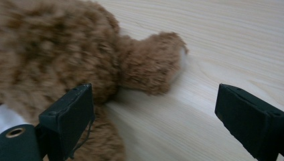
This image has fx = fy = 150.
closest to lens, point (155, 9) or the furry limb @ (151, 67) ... the furry limb @ (151, 67)
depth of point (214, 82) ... 195 millimetres
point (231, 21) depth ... 249 millimetres
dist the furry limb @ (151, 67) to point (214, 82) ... 94 millimetres
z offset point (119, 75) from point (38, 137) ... 123 millimetres
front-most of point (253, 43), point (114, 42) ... point (114, 42)
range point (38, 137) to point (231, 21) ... 301 millimetres
